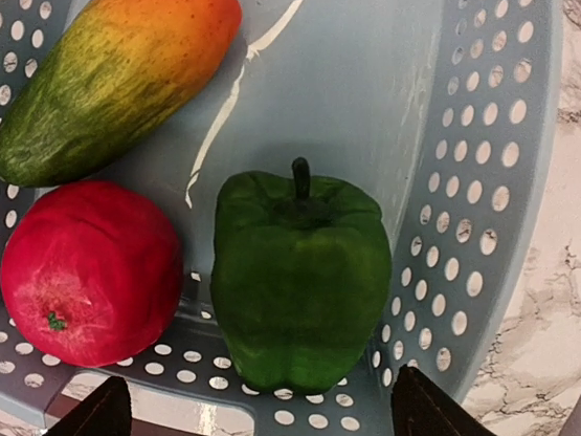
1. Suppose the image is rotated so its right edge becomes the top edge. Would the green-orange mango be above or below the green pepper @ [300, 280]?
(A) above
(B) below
B
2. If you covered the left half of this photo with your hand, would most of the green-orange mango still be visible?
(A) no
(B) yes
A
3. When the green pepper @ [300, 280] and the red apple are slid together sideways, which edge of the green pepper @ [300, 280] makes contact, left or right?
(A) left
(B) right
A
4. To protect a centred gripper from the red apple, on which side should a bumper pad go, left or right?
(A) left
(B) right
A
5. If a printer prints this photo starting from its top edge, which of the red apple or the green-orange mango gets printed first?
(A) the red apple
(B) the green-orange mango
B
